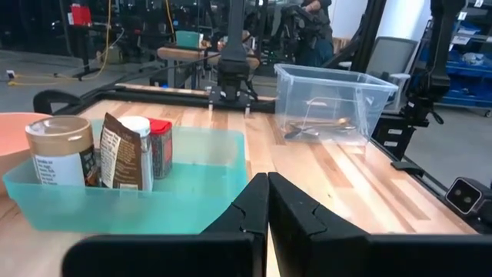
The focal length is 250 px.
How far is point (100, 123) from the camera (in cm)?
40.8
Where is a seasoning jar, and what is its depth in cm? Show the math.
Pixel: (161, 126)
Opposite edges: (160, 120), (164, 176)
Size in pixels = sqrt((164 - 160)^2 + (176 - 120)^2) = 56 px
True size: about 9.0 cm
Distance from the camera = focal length * true size / size in pixels = 250 * 9.0 / 56 = 40.2 cm
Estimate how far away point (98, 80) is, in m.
3.94
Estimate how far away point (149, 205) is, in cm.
27.6
